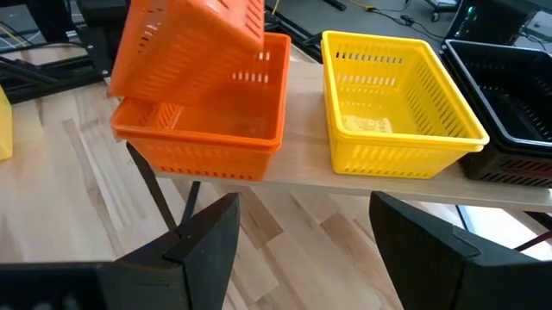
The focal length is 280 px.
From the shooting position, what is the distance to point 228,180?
23.9 cm

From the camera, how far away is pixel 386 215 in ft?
0.299

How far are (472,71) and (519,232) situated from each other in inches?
10.02

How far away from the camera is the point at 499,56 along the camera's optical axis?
0.305 meters

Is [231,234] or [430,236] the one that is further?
[231,234]

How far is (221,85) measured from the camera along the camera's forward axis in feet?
1.013

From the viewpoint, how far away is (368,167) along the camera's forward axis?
0.241m

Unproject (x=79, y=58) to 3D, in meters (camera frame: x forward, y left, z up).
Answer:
(0.567, 0.415, 0.199)

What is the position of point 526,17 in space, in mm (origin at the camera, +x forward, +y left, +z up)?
(2175, -1916, 1077)

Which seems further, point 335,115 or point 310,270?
point 310,270

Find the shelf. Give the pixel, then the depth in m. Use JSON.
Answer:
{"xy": [304, 129], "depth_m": 0.293}

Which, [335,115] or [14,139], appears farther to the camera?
[14,139]

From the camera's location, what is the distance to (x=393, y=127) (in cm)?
29.7

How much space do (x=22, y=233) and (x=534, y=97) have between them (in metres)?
0.622

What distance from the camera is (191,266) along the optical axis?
6.0 centimetres

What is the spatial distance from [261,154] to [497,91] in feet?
1.016

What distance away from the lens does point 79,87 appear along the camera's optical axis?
0.548 m

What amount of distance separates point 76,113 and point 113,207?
237 mm
